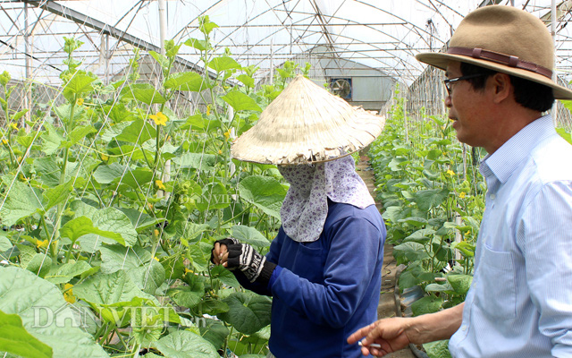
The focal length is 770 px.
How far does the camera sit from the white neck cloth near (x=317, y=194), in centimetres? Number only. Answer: 213.5
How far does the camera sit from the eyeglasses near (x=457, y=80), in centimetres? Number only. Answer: 174.9
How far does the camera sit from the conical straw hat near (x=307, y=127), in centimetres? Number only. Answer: 217.8
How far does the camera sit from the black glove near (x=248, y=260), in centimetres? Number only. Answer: 210.8
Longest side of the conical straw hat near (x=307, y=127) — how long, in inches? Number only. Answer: 17.0
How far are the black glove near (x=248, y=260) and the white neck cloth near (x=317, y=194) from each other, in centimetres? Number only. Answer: 26.4
